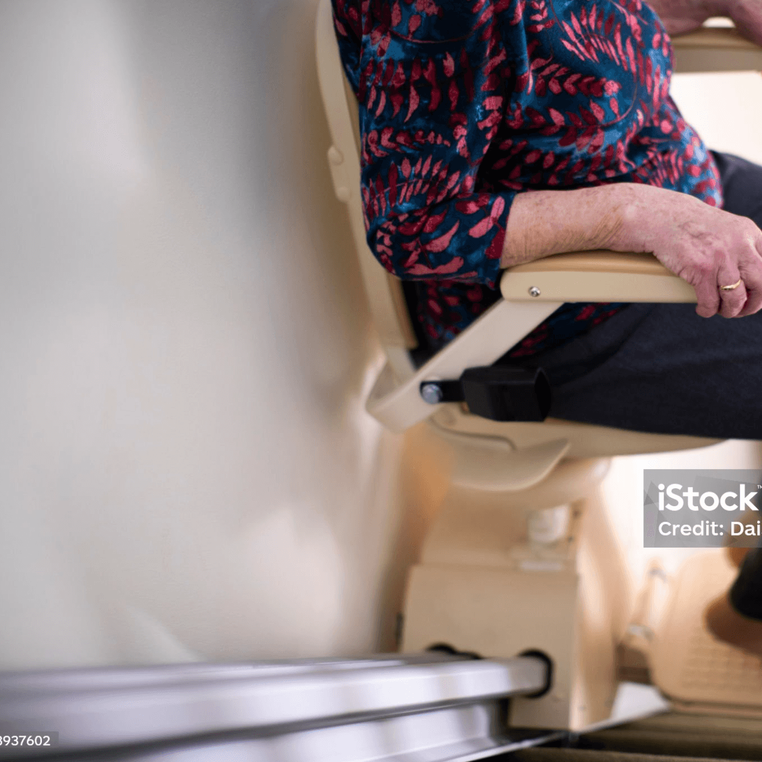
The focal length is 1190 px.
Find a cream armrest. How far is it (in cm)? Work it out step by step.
Location: (525, 318)
Edge pixels: (366, 403), (649, 254)
Size in the image = √((649 - 366)² + (403 - 254)²) = 320 px
Actual size ≈ 32.7 cm
Depth = focal length · actual size / size in the image = 1190 · 32.7 / 320 = 121.6 cm
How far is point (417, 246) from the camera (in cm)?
121.6
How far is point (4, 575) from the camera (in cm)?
102.0
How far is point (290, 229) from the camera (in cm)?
138.5
